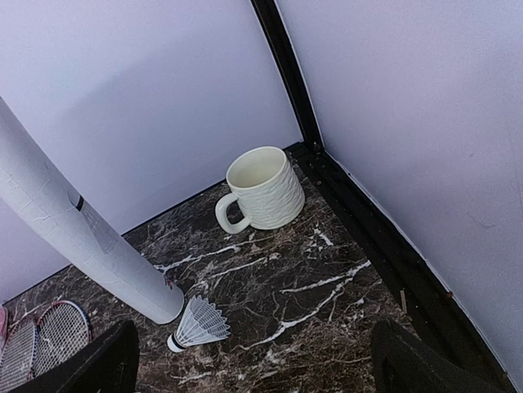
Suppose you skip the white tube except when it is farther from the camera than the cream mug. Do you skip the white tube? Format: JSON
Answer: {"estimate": "yes"}
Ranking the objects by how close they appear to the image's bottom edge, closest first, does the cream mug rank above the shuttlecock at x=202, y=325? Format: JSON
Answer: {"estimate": "no"}
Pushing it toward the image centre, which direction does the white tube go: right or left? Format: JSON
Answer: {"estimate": "right"}
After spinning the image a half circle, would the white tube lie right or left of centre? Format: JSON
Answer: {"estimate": "right"}
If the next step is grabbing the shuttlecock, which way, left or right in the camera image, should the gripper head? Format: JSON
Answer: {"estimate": "left"}
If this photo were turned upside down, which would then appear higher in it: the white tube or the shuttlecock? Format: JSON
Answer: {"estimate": "the shuttlecock"}
